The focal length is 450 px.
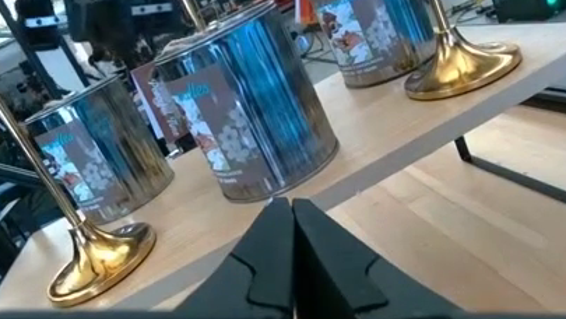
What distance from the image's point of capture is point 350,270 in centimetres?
7.2

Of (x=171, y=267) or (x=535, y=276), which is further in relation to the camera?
(x=535, y=276)

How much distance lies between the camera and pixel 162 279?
0.20 meters

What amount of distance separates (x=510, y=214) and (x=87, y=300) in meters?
0.32

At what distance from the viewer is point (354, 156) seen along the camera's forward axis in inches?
9.26

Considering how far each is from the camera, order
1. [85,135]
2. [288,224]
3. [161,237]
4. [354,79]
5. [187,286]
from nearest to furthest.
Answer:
1. [288,224]
2. [187,286]
3. [161,237]
4. [85,135]
5. [354,79]

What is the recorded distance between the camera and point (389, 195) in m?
0.48

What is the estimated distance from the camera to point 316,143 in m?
0.24

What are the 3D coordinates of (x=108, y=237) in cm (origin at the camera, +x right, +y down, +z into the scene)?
(-9.4, 4.2, 24.0)

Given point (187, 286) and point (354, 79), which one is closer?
point (187, 286)

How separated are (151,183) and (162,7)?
12.28 inches

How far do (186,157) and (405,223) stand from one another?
8.20 inches

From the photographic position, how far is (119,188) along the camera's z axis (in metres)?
0.30

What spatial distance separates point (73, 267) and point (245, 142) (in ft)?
0.38

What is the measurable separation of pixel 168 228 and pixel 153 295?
5.4 cm

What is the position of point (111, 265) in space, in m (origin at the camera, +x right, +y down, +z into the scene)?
(-0.088, 0.054, 0.227)

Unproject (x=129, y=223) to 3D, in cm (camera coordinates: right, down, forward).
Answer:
(-10.1, 4.1, 29.2)

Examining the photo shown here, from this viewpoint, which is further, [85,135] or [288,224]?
[85,135]

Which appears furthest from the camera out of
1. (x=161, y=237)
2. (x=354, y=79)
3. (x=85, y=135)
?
(x=354, y=79)

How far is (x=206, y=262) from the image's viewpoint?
8.20 inches

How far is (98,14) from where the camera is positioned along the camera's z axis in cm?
49.9

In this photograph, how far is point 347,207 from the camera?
0.50 meters

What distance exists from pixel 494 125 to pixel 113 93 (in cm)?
41.3
